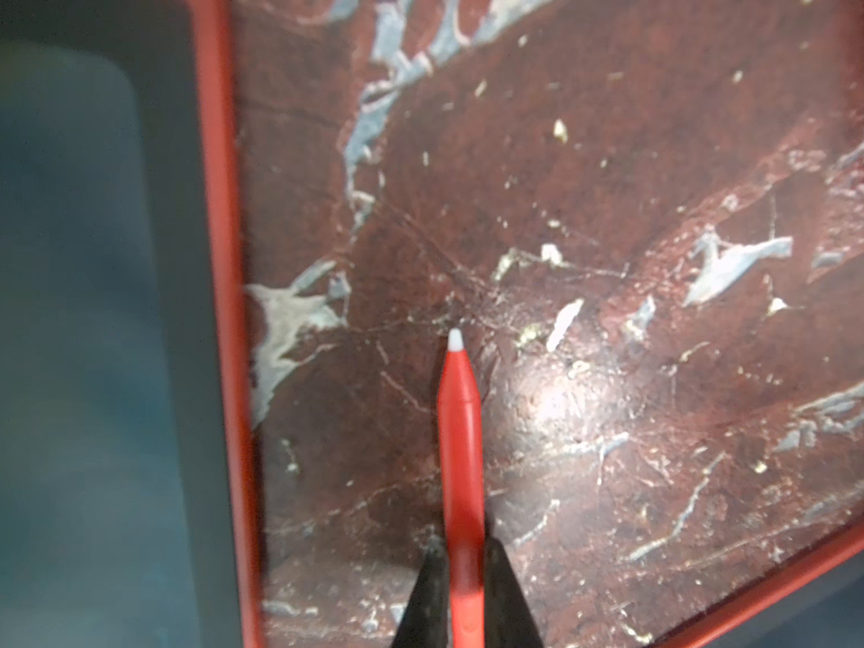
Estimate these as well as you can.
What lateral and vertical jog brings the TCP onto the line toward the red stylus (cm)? 0.2 centimetres to the left, 4.0 centimetres up
